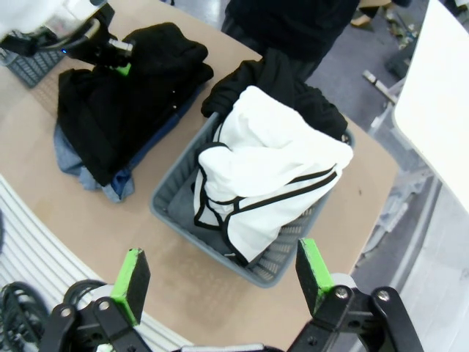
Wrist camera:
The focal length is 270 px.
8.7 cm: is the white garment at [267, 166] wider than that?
yes
